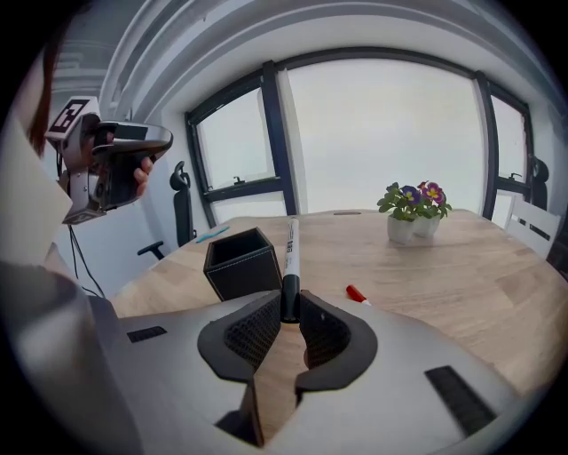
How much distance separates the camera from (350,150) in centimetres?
75.1

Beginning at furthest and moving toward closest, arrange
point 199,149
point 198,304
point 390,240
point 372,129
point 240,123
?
point 199,149, point 240,123, point 372,129, point 390,240, point 198,304

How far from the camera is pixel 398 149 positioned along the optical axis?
643 mm

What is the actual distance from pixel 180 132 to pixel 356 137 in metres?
1.474

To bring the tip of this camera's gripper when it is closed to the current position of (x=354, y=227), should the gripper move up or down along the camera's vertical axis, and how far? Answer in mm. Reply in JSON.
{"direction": "up", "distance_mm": 52}

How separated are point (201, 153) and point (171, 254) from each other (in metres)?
1.084

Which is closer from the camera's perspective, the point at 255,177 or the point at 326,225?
the point at 326,225

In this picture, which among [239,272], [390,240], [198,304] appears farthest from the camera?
[390,240]

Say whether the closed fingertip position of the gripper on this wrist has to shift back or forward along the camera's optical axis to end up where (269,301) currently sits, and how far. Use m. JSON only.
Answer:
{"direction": "back", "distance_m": 0.023}

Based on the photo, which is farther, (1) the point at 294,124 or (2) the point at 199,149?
(2) the point at 199,149

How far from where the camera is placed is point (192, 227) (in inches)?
27.79

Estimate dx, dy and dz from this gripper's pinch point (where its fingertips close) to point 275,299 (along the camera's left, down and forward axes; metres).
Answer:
(0.004, 0.001, -0.015)

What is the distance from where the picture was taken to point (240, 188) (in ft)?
3.459

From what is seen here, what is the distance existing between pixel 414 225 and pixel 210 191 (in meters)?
1.452

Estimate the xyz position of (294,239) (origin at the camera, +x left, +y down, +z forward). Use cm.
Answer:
(-0.4, 1.4, 14.9)

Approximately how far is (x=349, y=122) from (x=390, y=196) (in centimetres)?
72.4

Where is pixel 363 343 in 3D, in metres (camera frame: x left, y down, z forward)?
(-0.031, 0.050, 0.042)

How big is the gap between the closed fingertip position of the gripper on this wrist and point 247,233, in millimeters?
140

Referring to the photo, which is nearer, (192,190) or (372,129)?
(372,129)

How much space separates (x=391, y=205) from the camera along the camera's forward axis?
273mm

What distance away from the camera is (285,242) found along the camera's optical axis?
413mm

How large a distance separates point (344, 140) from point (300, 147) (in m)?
0.297

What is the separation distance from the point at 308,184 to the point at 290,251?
86.7 cm

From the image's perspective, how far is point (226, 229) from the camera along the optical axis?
0.622 meters

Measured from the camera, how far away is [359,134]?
27.14 inches

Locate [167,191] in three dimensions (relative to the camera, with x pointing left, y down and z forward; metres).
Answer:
(1.144, -0.327, 0.961)

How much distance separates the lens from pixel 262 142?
35.16 inches
